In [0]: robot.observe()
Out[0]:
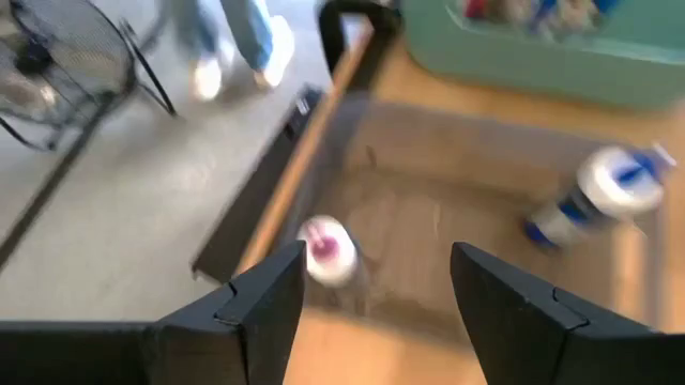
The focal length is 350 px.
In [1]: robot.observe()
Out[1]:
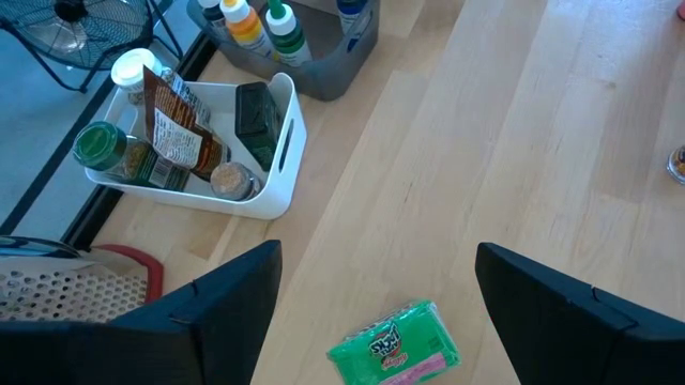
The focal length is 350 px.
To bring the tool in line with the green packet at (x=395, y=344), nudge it right.
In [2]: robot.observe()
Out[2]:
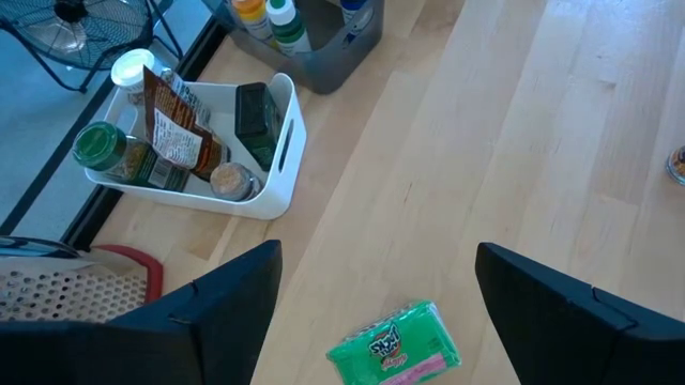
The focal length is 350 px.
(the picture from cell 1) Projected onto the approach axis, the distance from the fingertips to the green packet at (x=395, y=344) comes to 126 millimetres.
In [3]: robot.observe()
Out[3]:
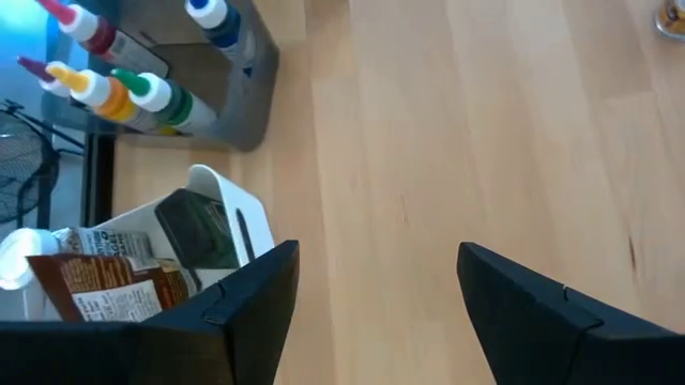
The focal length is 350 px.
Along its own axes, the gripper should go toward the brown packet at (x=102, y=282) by 195 millimetres to the left and 95 millimetres down.
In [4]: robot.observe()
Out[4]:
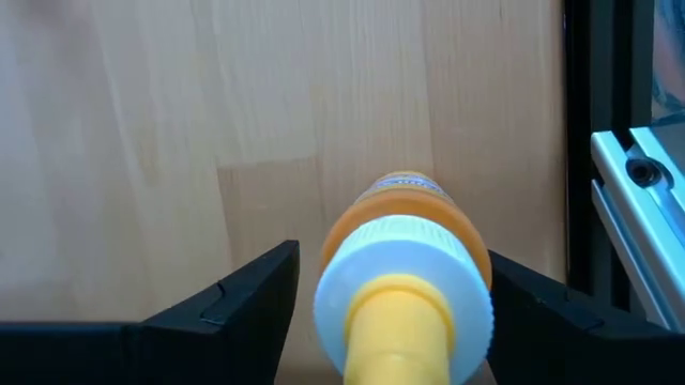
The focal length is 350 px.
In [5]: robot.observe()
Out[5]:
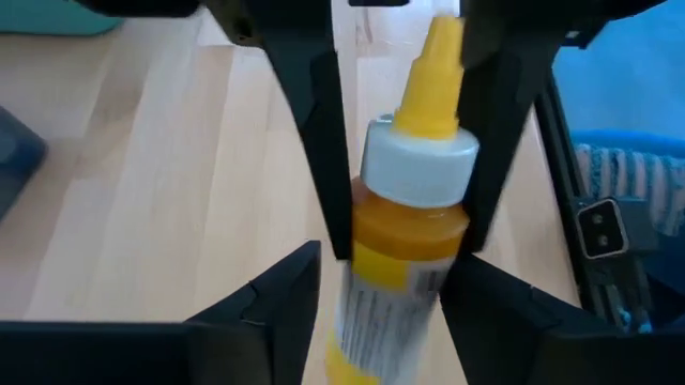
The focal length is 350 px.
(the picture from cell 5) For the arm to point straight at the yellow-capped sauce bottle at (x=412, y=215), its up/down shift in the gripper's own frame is 22 millimetres up.
